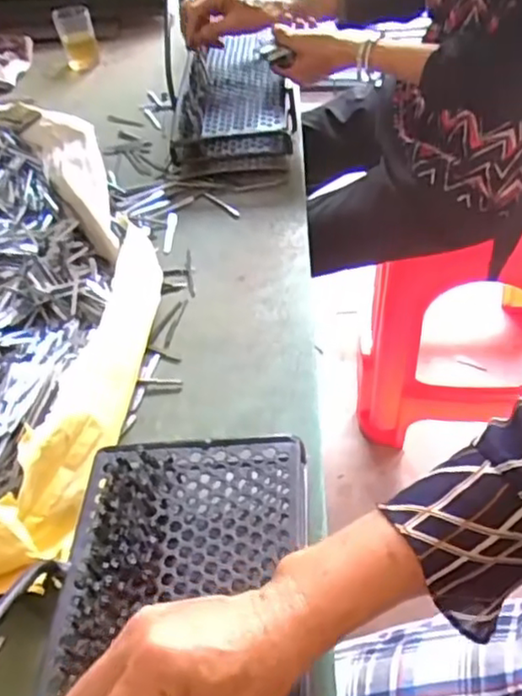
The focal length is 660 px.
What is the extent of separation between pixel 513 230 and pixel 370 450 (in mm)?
532

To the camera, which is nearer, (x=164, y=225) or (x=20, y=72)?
(x=164, y=225)

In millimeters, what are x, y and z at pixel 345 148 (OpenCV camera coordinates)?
(151, -357, 1165)

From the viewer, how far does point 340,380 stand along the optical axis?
142.7cm

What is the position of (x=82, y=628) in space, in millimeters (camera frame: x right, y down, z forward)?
(-101, 159, 389)

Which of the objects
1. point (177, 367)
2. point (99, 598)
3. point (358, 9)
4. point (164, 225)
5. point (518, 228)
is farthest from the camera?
point (358, 9)

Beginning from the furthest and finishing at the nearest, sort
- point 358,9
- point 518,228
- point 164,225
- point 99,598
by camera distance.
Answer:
point 358,9 → point 518,228 → point 164,225 → point 99,598

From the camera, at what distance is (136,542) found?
424 mm

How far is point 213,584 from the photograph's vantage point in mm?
404

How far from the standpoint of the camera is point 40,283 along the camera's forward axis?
702mm

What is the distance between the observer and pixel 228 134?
2.753ft

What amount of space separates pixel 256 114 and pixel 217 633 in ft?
2.292

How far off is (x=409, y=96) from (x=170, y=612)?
2.704 feet

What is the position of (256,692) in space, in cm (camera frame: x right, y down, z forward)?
(-0.1, 15.3, 29.9)

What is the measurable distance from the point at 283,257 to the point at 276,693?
51.3 centimetres

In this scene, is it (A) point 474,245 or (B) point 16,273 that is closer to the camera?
(B) point 16,273

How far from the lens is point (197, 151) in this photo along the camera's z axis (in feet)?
2.783

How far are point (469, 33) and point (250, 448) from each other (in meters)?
0.603

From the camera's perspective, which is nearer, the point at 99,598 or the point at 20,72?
the point at 99,598

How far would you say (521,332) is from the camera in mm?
1483

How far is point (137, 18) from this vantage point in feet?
4.343

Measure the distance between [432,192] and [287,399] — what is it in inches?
16.84

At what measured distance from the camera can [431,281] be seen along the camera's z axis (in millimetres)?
994
